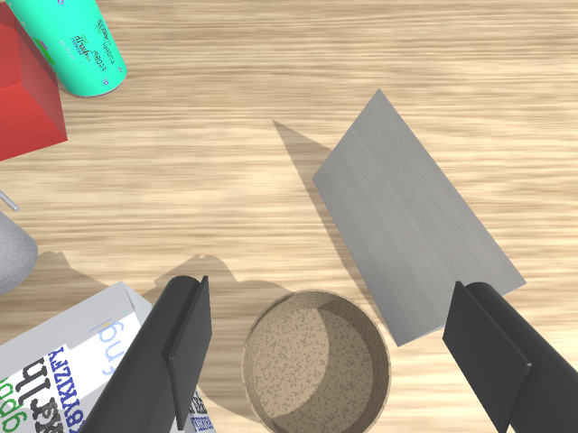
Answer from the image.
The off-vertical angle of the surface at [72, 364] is 90 deg.
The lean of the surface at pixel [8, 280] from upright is 5 deg.
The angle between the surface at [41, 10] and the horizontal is 90 deg.
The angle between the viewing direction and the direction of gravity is 30 deg.
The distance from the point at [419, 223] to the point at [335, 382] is 9.1 centimeters.
